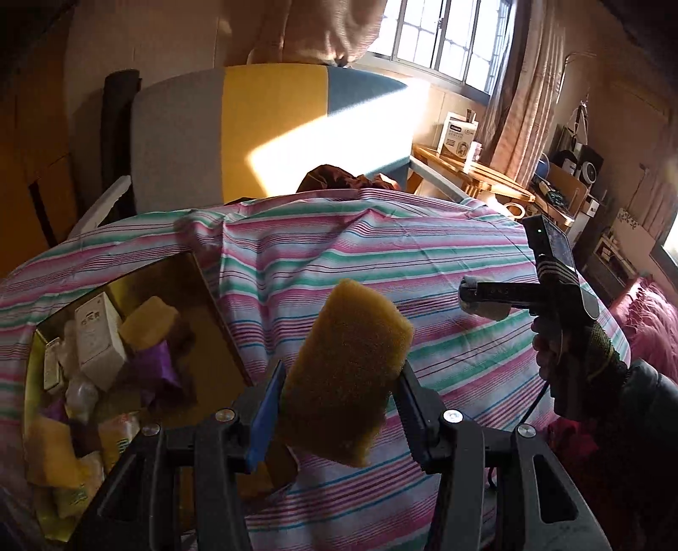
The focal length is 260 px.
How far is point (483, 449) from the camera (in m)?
0.055
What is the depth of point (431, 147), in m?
1.214
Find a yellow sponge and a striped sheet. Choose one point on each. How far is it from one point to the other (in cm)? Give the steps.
Yellow sponge: pixel (347, 368), depth ~ 9.9 cm
Striped sheet: pixel (271, 259), depth ~ 36.6 cm
Offset across the image ~ 12.8 cm
Depth offset = 36.6 - 9.9 = 26.7 cm
Total distance = sqrt(offset across the image**2 + depth offset**2) = sqrt(12.8**2 + 26.7**2) = 29.6 cm
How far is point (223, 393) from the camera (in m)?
0.220
